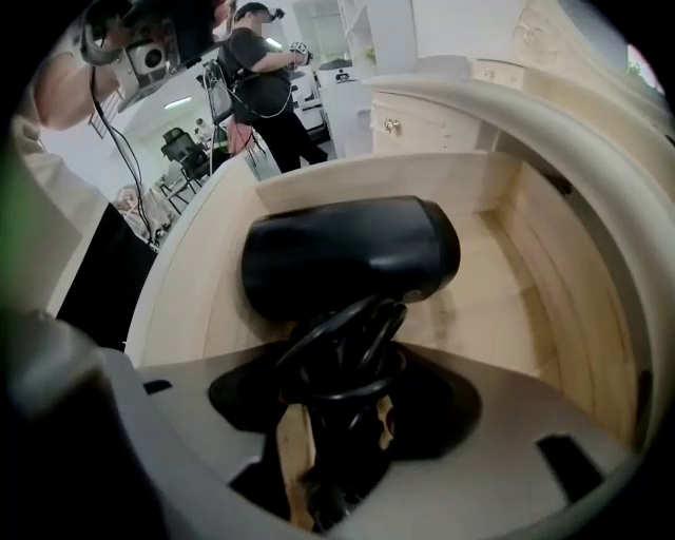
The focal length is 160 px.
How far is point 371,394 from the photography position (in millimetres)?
63

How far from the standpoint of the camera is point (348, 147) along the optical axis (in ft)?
3.027

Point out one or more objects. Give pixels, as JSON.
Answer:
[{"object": "hair dryer", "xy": [347, 254]}]

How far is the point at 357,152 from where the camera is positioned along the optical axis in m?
0.927
